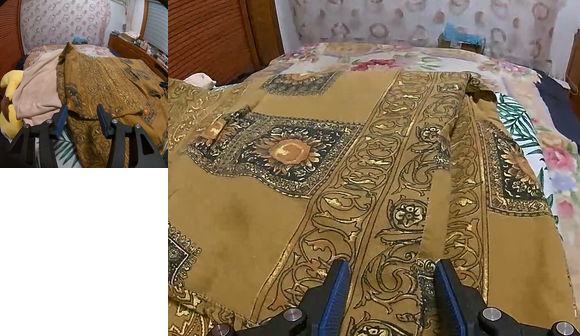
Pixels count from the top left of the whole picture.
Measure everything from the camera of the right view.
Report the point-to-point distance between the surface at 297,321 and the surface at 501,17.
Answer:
approx. 2.05 metres
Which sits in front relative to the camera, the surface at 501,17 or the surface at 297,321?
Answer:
the surface at 297,321
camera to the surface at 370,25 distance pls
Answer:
approx. 1.84 metres
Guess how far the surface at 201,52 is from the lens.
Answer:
approx. 0.89 metres
